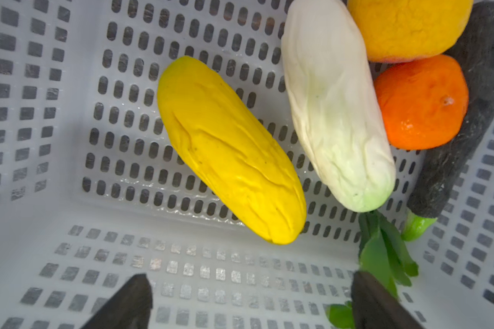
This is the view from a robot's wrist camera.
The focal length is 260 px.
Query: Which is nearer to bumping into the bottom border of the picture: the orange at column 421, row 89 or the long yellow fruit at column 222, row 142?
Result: the long yellow fruit
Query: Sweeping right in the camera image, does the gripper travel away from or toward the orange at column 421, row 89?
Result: toward
